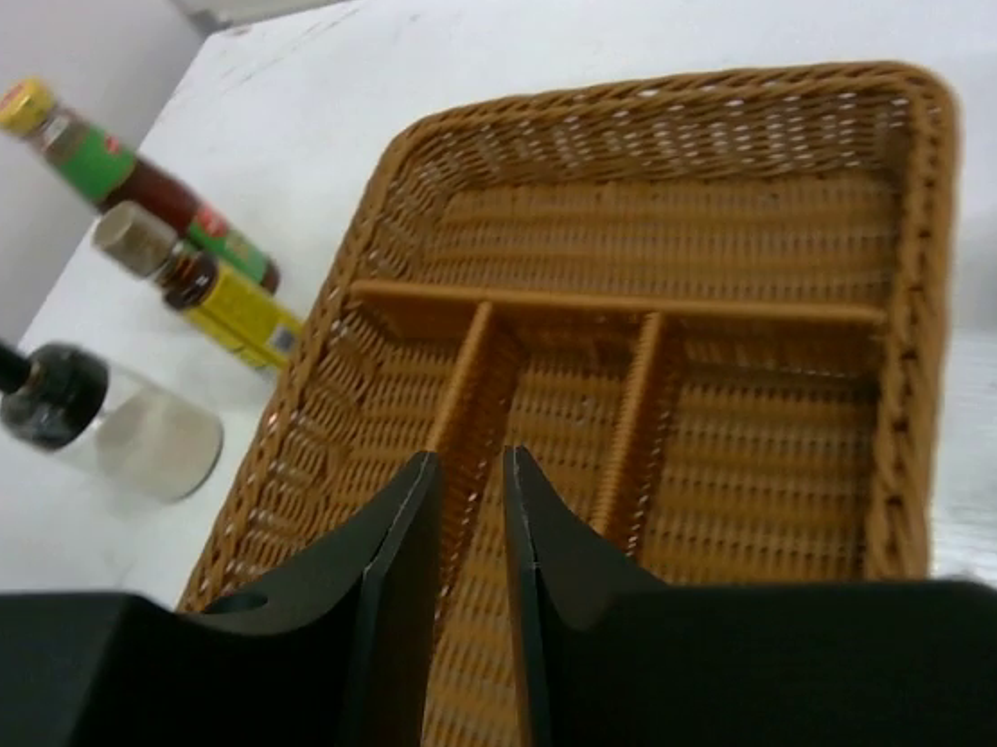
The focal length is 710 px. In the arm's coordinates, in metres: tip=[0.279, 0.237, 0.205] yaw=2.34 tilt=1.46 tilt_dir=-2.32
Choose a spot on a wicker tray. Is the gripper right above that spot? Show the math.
Wicker tray: at (669, 284)
Where the gripper would land: (673, 633)
Gap right in the image ~ 0.024 m
Gap up in the image ~ 0.167 m
Image right, in the arm's axes = (cos(yaw), sin(yaw)) = (cos(2.34), sin(2.34)) = (-0.696, 0.718)
Image up, in the arm's axes = (-sin(yaw), cos(yaw)) = (-0.718, -0.696)
Move = gap right * image right + gap up * image up = 0.024 * (-0.696, 0.718) + 0.167 * (-0.718, -0.696) = (-0.137, -0.099) m
Goal = tip + move = (0.279, 0.237) + (-0.137, -0.099) = (0.142, 0.138) m
Length of the move = sqrt((-0.137)**2 + (-0.099)**2) = 0.169 m
Lined up (within 0.02 m)? 0.169 >= 0.02, so no
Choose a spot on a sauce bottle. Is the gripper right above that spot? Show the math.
Sauce bottle: at (99, 167)
Where the gripper would land: (673, 633)
Gap right in the image ~ -0.254 m
Gap up in the image ~ 0.252 m
Image right, in the arm's axes = (cos(yaw), sin(yaw)) = (cos(2.34), sin(2.34)) = (-0.696, 0.718)
Image up, in the arm's axes = (-sin(yaw), cos(yaw)) = (-0.718, -0.696)
Move = gap right * image right + gap up * image up = -0.254 * (-0.696, 0.718) + 0.252 * (-0.718, -0.696) = (-0.004, -0.358) m
Goal = tip + move = (0.279, 0.237) + (-0.004, -0.358) = (0.275, -0.121) m
Length of the move = sqrt((-0.004)**2 + (-0.358)**2) = 0.358 m
Lined up (within 0.02 m)? 0.358 >= 0.02, so no
